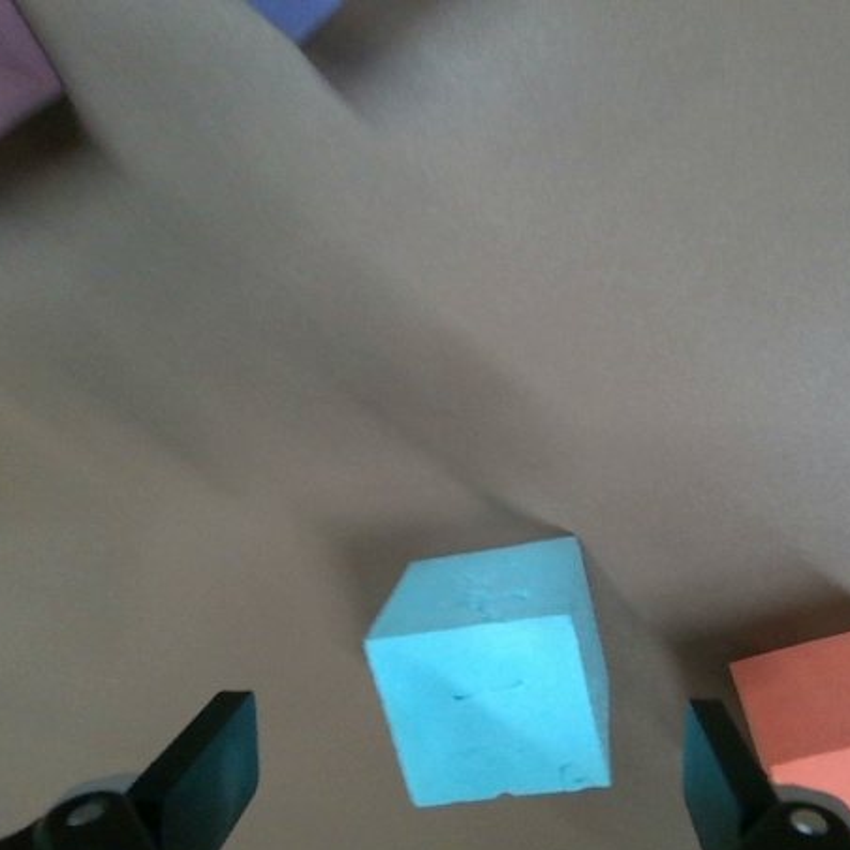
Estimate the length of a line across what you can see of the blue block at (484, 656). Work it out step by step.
Physical size ≈ 7.8 cm
Opposite edges: (468, 553), (507, 792)
Size in pixels = √((507 - 468)² + (792 - 553)²) = 242 px
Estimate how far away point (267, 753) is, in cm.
29.5
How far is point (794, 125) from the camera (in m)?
0.22
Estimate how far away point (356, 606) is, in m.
0.27
